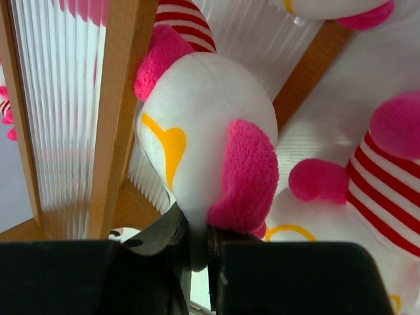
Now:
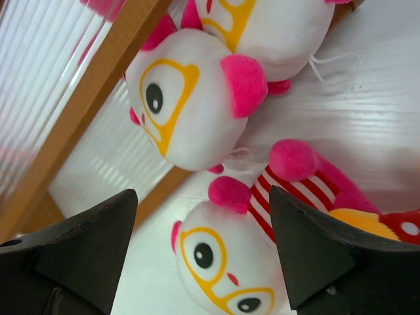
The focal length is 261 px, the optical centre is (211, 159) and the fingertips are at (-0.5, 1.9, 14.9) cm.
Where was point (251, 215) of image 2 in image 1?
[352, 206]
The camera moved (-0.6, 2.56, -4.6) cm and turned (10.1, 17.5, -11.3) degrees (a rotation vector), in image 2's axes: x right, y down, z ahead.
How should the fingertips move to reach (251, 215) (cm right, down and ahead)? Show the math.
Match in image 1: (352, 206)
Lens distortion: small
Without the rotation = (352, 206) rotated by (-10.1, -17.5, 11.3) degrees = (251, 266)
Parallax in y = 266 - 215 = 51 px
Pixels from centre = 266 - 159 = 107 px
Depth = (focal length * move down - pixels from centre * move ahead) / parallax = (261 * 2.56 - 107 * (-4.6)) / 51 = (668.16 - (-492.2)) / 51 = 1160.36 / 51 = 22.8 cm
Right of the camera = (x - centre x) * depth / focal length = (251 - 211) * 22.8 / 261 = 3.5 cm
Down from the camera = (y - centre y) * depth / focal length = (215 - 159) * 22.8 / 261 = 4.9 cm
Offset = (right, down, depth) - fingertips = (3.5, 4.9, 22.8) - (-0.5, 1.9, 14.9) = (4.0, 3.0, 7.9) cm
Between the fingers? no
